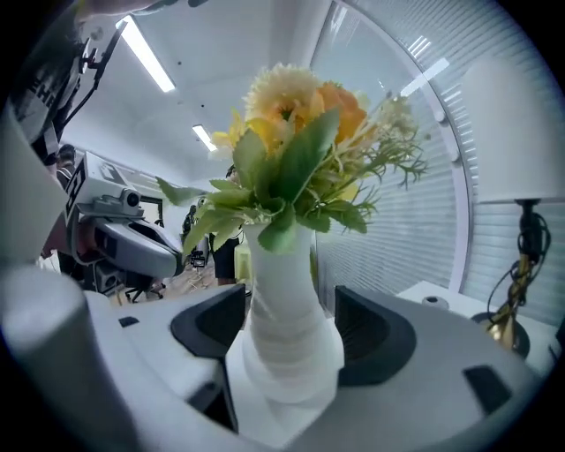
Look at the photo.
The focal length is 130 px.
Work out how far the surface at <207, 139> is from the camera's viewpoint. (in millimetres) about 2894 millimetres
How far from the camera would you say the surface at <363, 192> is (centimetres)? about 56.3 centimetres
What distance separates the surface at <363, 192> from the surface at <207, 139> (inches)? about 155.6 inches
